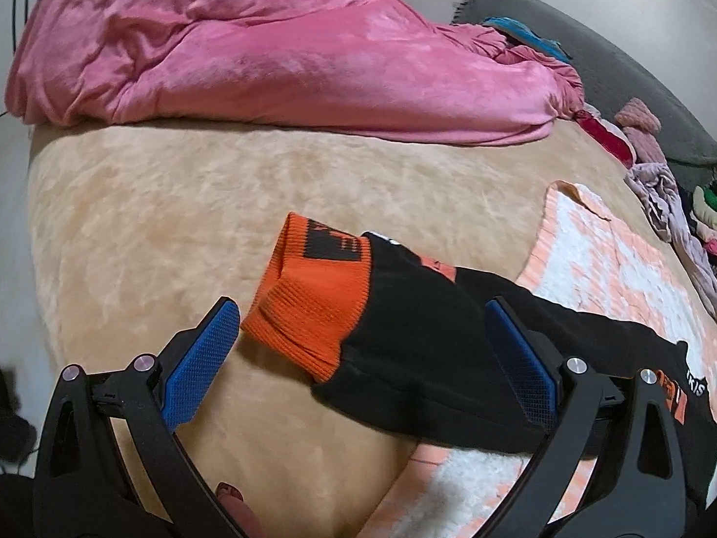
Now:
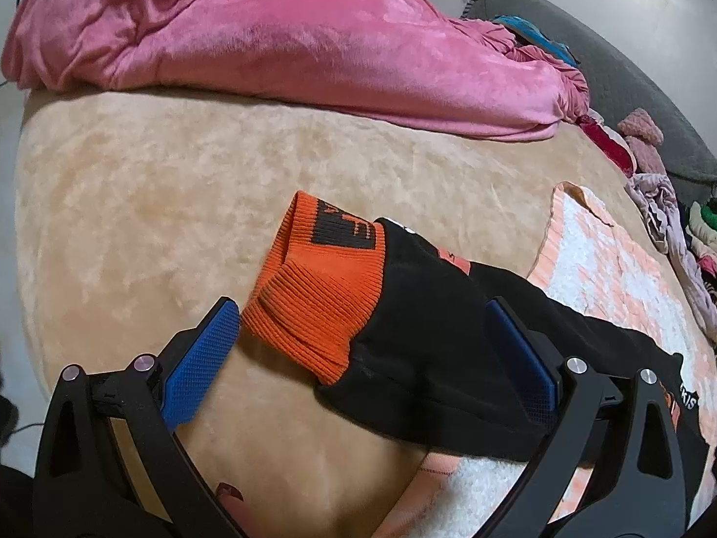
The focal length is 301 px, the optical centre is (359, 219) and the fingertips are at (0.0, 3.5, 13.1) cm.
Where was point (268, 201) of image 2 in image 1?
[266, 223]
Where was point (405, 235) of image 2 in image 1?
[389, 247]
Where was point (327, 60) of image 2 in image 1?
[315, 84]
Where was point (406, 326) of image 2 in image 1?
[392, 329]
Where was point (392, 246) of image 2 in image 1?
[377, 257]
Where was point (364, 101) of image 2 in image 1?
[353, 120]
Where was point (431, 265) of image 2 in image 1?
[415, 273]
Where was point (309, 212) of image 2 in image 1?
[301, 230]
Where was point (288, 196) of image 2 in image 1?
[282, 217]
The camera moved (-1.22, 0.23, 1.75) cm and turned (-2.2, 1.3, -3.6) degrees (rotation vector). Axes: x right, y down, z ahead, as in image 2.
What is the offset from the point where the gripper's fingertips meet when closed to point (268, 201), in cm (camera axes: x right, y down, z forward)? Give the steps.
In image 1: (266, 223)
Lens distortion: small
With the camera's turn undone = (266, 223) rotated by (2.2, -1.3, 3.6) degrees = (259, 205)
Disparity in x = 259 - 268 = -9 px, too small to triangulate
Estimated depth ≈ 19.4 cm
Right of the camera = (x - centre x) · depth / focal length = (268 - 359) · 19.4 / 301 = -5.9 cm
Down from the camera = (y - centre y) · depth / focal length = (201 - 219) · 19.4 / 301 = -1.2 cm
From the fingertips = (right, down, depth) - fingertips = (-5.9, -1.2, 19.4) - (0.0, 3.5, 13.1) = (-5.9, -4.7, 6.3) cm
Would closing now pinch that exact spot? no
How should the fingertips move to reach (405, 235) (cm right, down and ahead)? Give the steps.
In image 1: (389, 247)
Lens distortion: small
With the camera's turn undone = (389, 247) rotated by (2.2, -1.3, 3.6) degrees = (381, 237)
Disparity in x = 381 - 405 = -24 px
Pixels from centre = 381 - 359 = 22 px
Depth = (focal length · move right - pixels from centre · move ahead) / disparity = (301 · (-1.22) - 22 · 1.75) / (-24) = (-367.22 - 38.5) / (-24) = -405.72 / (-24) = 16.9 cm
Right of the camera = (x - centre x) · depth / focal length = (405 - 359) · 16.9 / 301 = 2.6 cm
Down from the camera = (y - centre y) · depth / focal length = (235 - 219) · 16.9 / 301 = 0.9 cm
From the fingertips = (right, down, depth) - fingertips = (2.6, 0.9, 16.9) - (0.0, 3.5, 13.1) = (2.6, -2.6, 3.8) cm
Would closing now pinch that exact spot? no
